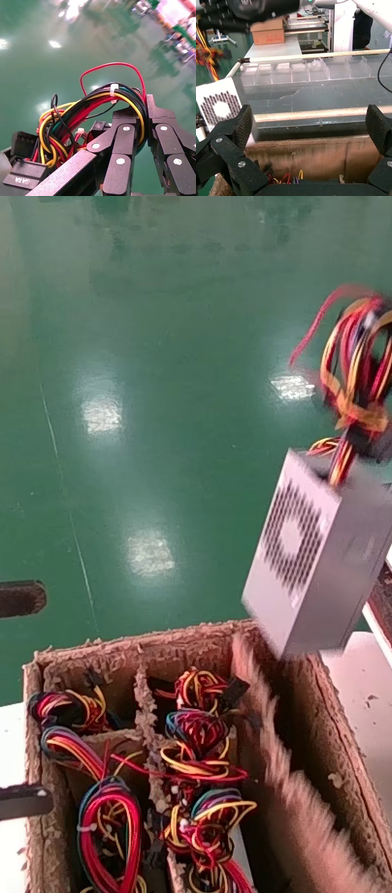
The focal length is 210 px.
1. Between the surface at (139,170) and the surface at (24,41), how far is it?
Close to 5.2 ft.
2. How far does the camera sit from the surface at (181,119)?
Roughly 10.2 ft from the viewpoint.
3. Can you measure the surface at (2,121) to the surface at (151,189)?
Best guess: 4.2 ft.
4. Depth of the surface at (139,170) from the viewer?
Roughly 6.0 ft.
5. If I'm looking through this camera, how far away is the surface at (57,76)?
6.7 ft or so.
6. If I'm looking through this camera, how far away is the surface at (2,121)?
It's 4.8 ft away.
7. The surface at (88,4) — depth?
I'd estimate 12.3 ft.
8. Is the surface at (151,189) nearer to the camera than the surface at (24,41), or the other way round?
The surface at (151,189), I think.
